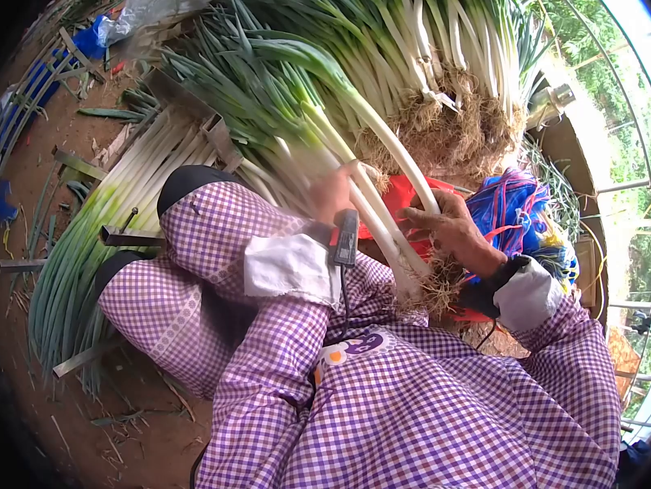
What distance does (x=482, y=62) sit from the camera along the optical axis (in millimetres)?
457

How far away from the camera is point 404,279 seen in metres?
0.35

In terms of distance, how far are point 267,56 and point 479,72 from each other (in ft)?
1.92

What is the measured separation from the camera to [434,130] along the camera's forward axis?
0.56 meters

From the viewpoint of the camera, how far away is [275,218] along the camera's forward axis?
1.070 feet

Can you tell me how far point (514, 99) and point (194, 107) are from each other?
3.051ft

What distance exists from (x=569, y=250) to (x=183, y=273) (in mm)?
1258

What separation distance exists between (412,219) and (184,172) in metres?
0.33

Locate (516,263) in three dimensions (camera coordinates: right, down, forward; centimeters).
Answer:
(25.0, 2.7, 25.8)

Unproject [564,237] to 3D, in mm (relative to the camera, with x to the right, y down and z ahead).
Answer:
(955, -15, 658)

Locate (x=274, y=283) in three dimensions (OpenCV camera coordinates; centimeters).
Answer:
(-5.9, 4.5, 28.1)

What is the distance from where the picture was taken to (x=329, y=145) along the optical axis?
1.448 feet

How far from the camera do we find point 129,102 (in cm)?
72.3

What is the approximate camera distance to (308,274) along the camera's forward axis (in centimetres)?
29.1

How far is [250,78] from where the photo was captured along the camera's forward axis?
20.88 inches

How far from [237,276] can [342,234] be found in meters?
0.14

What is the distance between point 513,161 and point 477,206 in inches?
22.16

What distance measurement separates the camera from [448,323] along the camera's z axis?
938 millimetres
